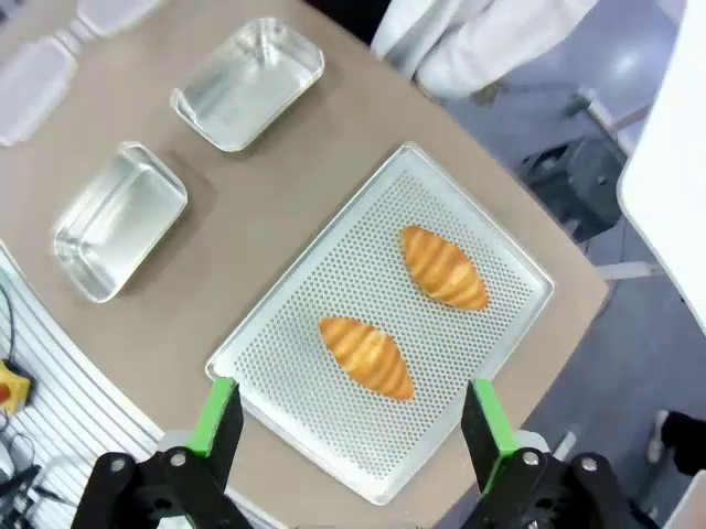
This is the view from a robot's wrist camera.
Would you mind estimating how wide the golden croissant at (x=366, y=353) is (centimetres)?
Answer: about 6.5 centimetres
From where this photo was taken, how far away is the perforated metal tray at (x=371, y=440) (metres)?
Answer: about 0.503 metres
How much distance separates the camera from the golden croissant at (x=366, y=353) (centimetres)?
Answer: about 46.4 centimetres
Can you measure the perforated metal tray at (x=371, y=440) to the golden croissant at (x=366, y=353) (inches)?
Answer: about 5.3 inches
